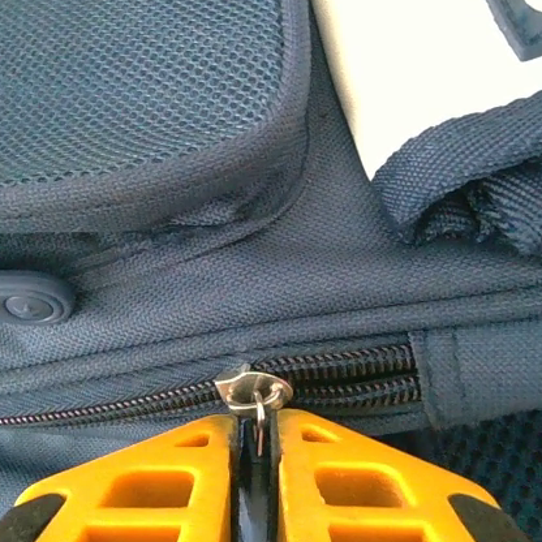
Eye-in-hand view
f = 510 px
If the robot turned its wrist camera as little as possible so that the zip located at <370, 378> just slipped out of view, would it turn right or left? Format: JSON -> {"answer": "left"}
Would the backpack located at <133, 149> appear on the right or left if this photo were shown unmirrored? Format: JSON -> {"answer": "left"}
